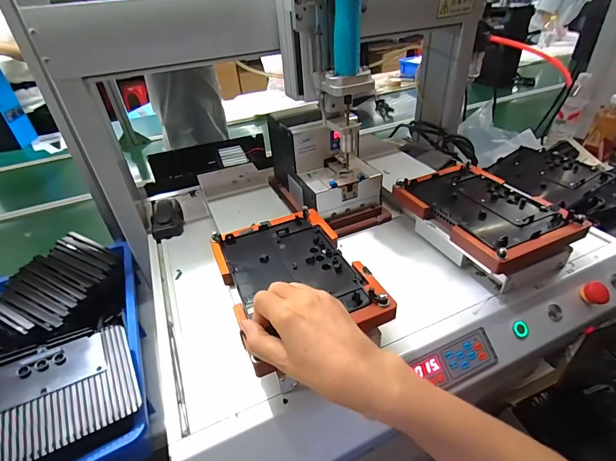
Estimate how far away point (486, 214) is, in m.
0.505
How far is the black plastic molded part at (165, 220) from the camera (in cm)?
63.3
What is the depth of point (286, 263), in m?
0.419
